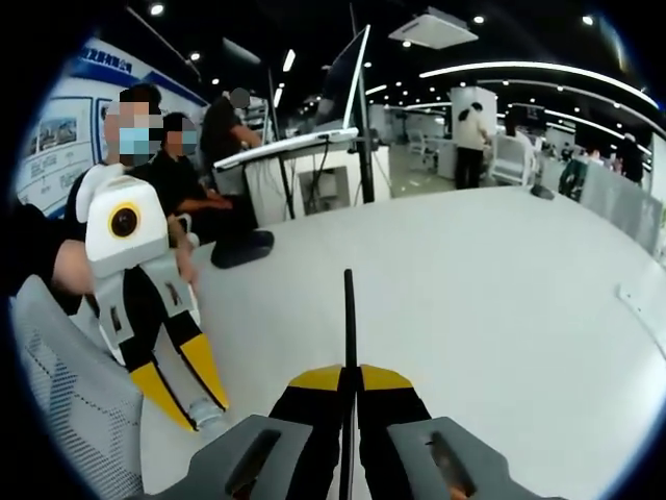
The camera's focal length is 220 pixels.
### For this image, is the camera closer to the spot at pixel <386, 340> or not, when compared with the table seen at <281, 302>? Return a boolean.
true

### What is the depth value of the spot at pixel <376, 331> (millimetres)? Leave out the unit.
173

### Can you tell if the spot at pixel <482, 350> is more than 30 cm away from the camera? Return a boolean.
false

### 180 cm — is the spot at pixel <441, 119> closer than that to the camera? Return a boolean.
false

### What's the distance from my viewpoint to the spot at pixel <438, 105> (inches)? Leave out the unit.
154.5

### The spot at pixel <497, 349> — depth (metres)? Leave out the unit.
0.135

